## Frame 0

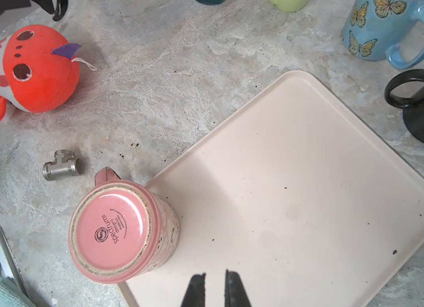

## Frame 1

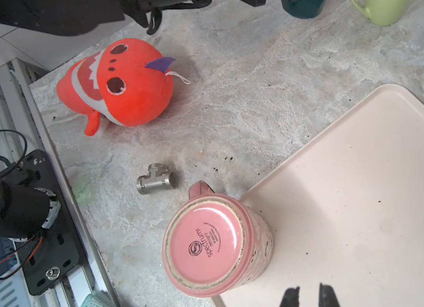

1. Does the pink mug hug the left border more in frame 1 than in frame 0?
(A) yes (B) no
(B)
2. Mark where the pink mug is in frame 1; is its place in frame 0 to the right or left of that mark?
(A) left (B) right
(A)
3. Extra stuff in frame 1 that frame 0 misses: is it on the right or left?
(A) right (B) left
(B)
